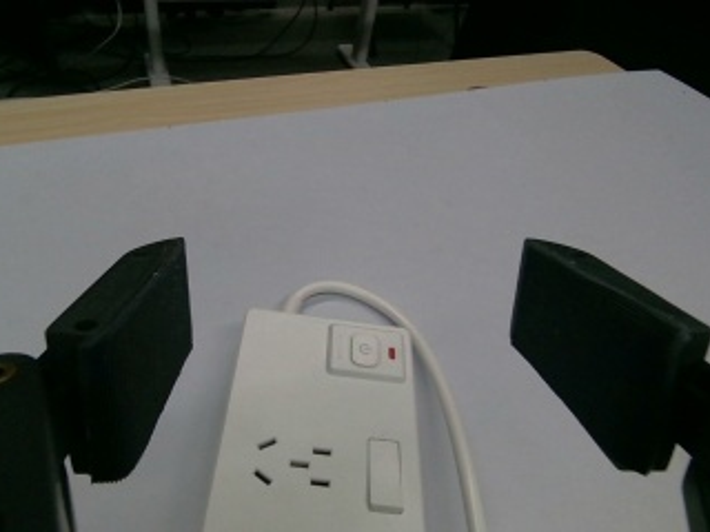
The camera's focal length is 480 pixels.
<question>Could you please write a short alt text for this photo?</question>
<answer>A white power strip with its cord lies on a pale-topped table between two dark gripper fingers.</answer>
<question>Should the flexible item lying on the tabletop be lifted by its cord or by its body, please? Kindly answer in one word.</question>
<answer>Body</answer>
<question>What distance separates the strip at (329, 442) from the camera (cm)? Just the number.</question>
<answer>20.7</answer>
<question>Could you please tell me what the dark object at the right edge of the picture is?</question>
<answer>It is one of the gripper's black fingers.</answer>
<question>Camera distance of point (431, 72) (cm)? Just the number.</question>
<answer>58.1</answer>
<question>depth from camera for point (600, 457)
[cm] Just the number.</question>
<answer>25.6</answer>
